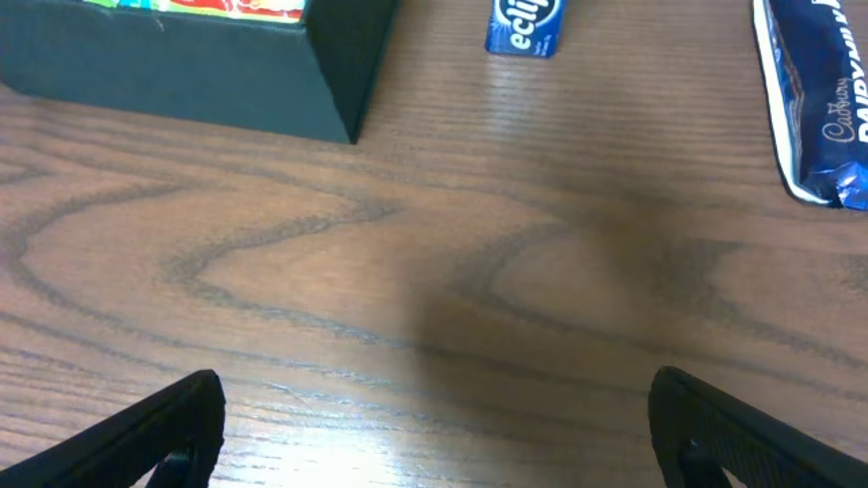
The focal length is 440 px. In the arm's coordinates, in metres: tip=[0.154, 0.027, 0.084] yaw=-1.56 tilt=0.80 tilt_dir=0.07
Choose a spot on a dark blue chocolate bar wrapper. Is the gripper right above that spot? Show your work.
Dark blue chocolate bar wrapper: at (809, 53)
Going straight down, the gripper lands at: (443, 407)
Error right in the picture ~ 0.180 m
Error up in the picture ~ 0.161 m
Picture right, in the arm's axes = (cos(yaw), sin(yaw)) = (cos(-1.56), sin(-1.56)) = (0.011, -1.000)
Picture up, in the arm's axes = (-sin(yaw), cos(yaw)) = (1.000, 0.011)
Move = error right * picture right + error up * picture up = 0.180 * (0.011, -1.000) + 0.161 * (1.000, 0.011) = (0.163, -0.178) m
Goal = tip + move = (0.154, 0.027) + (0.163, -0.178) = (0.317, -0.151) m
Distance to move = sqrt(0.163**2 + (-0.178)**2) = 0.241 m
Lined up (within 0.02 m)? 0.241 >= 0.02, so no
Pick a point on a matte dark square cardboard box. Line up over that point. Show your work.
Matte dark square cardboard box: at (258, 75)
Going straight down, the gripper lands at: (443, 407)
Error right in the picture ~ -0.078 m
Error up in the picture ~ 0.133 m
Picture right, in the arm's axes = (cos(yaw), sin(yaw)) = (cos(-1.56), sin(-1.56)) = (0.011, -1.000)
Picture up, in the arm's axes = (-sin(yaw), cos(yaw)) = (1.000, 0.011)
Move = error right * picture right + error up * picture up = -0.078 * (0.011, -1.000) + 0.133 * (1.000, 0.011) = (0.132, 0.079) m
Goal = tip + move = (0.154, 0.027) + (0.132, 0.079) = (0.286, 0.106) m
Distance to move = sqrt(0.132**2 + 0.079**2) = 0.154 m
Lined up to begin with (within 0.02 m)? 0.154 >= 0.02, so no
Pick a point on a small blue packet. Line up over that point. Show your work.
Small blue packet: at (537, 19)
Going straight down, the gripper lands at: (443, 407)
Error right in the picture ~ 0.050 m
Error up in the picture ~ 0.183 m
Picture right, in the arm's axes = (cos(yaw), sin(yaw)) = (cos(-1.56), sin(-1.56)) = (0.011, -1.000)
Picture up, in the arm's axes = (-sin(yaw), cos(yaw)) = (1.000, 0.011)
Move = error right * picture right + error up * picture up = 0.050 * (0.011, -1.000) + 0.183 * (1.000, 0.011) = (0.184, -0.048) m
Goal = tip + move = (0.154, 0.027) + (0.184, -0.048) = (0.338, -0.021) m
Distance to move = sqrt(0.184**2 + (-0.048)**2) = 0.190 m
Lined up to begin with (within 0.02 m)? 0.190 >= 0.02, so no
